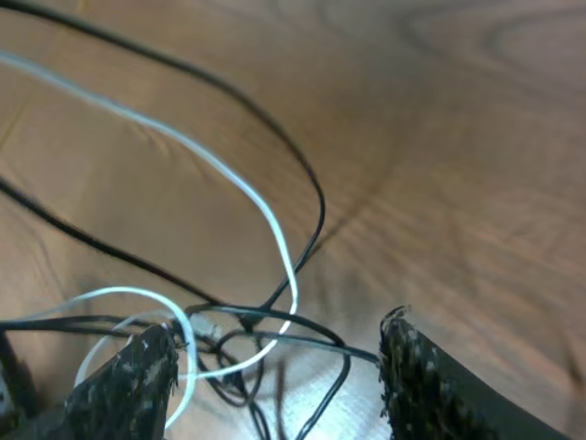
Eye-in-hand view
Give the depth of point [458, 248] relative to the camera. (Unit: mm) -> 327
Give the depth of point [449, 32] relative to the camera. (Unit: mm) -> 384
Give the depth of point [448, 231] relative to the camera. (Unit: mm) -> 334
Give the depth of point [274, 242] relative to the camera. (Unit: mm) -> 409
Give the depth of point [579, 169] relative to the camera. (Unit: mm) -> 304
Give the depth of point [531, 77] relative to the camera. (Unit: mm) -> 337
